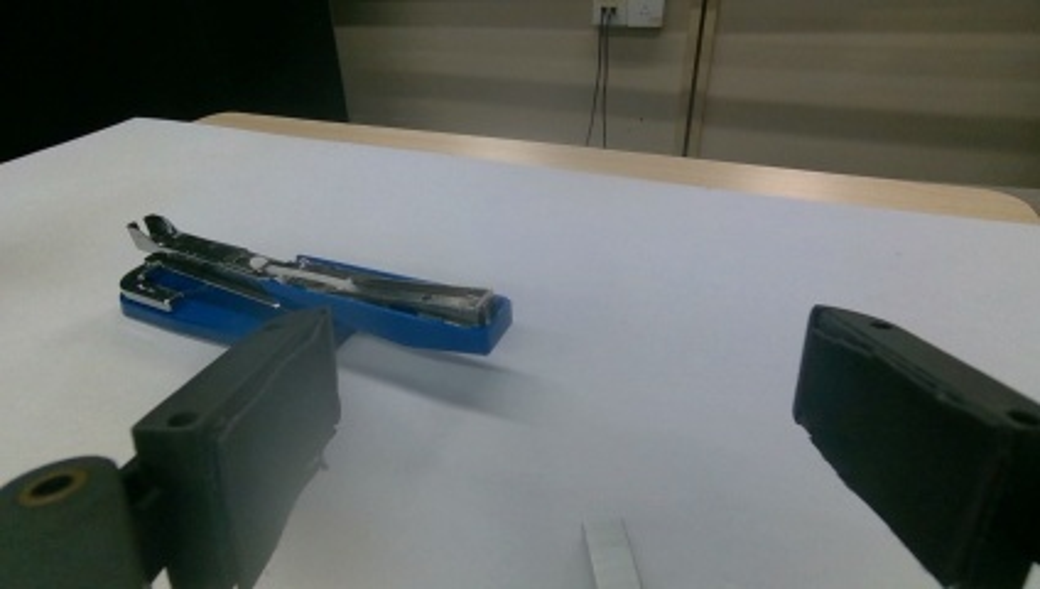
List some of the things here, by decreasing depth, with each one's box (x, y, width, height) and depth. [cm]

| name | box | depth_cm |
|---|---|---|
| blue stapler | [120, 216, 393, 137] | 25.4 |
| white strip | [584, 520, 56, 69] | 15.3 |

